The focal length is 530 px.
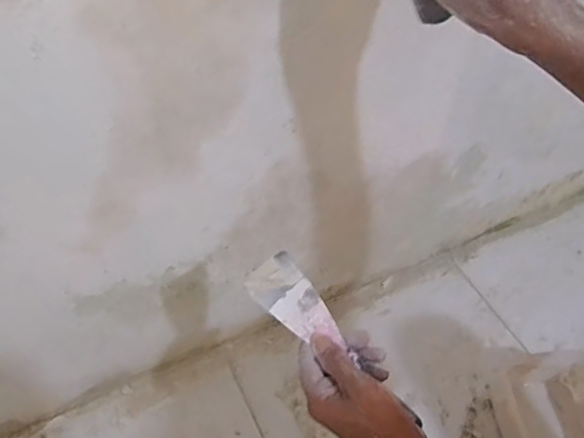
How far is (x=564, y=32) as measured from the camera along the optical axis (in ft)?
1.000

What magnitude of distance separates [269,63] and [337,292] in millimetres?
413

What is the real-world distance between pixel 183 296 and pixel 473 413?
1.363ft

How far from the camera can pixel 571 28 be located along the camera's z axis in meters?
0.305

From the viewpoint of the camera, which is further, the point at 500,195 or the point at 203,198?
the point at 500,195

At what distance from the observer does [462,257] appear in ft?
2.810

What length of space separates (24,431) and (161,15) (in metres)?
0.553

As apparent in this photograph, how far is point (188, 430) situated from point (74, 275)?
27.2cm

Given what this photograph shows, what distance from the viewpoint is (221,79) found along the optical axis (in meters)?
0.446

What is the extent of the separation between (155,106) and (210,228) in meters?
0.168

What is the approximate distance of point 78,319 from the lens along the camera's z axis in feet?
1.870

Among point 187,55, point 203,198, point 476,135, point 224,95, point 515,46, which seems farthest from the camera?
point 476,135

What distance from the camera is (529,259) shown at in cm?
85.2

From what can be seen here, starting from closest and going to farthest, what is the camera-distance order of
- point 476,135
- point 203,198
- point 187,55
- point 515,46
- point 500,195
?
point 515,46 → point 187,55 → point 203,198 → point 476,135 → point 500,195

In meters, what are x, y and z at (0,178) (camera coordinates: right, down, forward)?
(-0.220, -0.029, 0.421)

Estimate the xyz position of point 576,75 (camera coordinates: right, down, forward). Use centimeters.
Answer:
(17.6, -8.8, 31.5)

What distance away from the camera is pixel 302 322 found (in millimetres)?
454

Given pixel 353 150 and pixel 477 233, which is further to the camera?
pixel 477 233

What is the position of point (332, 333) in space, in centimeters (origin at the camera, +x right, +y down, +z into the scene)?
(3.7, 10.1, 45.7)

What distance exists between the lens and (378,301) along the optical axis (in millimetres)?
806

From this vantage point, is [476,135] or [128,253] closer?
[128,253]

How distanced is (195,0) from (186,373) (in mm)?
501

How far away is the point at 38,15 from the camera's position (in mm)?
358
